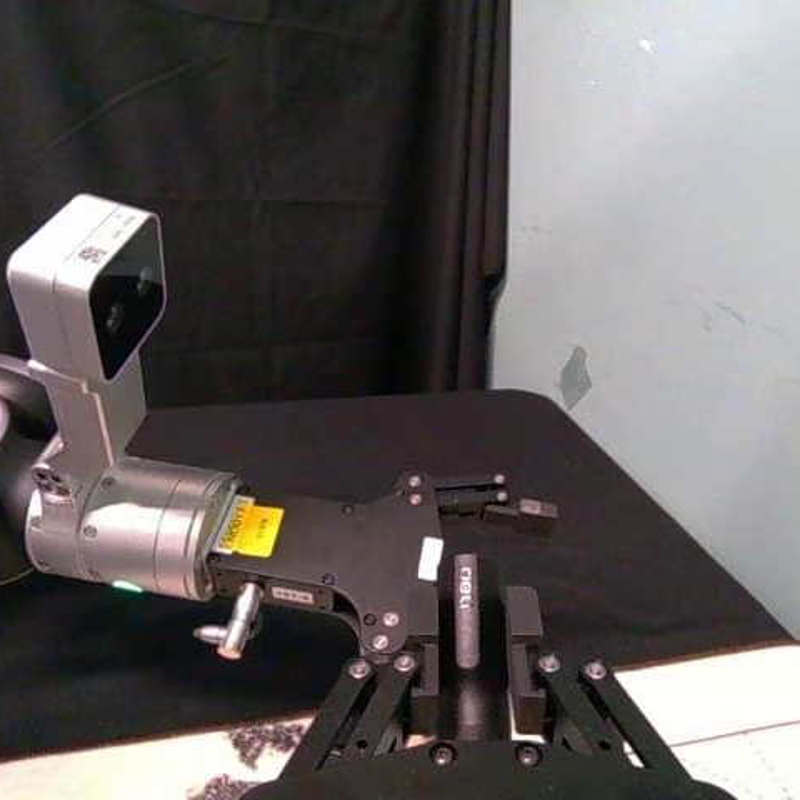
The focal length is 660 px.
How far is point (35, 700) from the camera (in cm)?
35.6
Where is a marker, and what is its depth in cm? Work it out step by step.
Location: (462, 622)
Edge pixels: (465, 554), (468, 669)
Apparent size = √((468 − 465)² + (669 − 554)²) = 115 px
Actual size ≈ 2.5 cm
Depth = focal length × actual size ÷ apparent size = 660 × 2.5 ÷ 115 = 14.3 cm
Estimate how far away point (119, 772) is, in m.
0.32
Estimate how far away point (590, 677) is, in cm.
12.9
